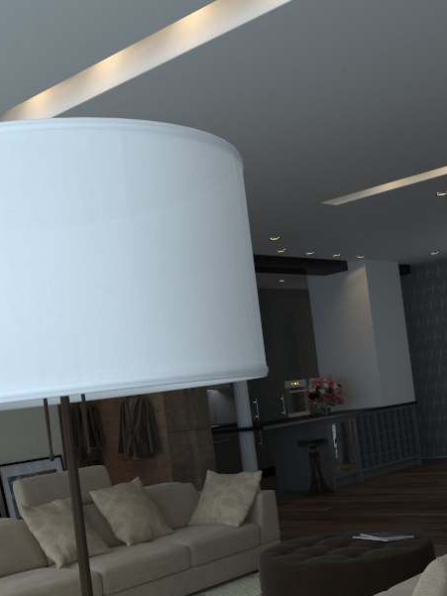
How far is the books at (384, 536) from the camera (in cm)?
534.9
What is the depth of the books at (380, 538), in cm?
534.3
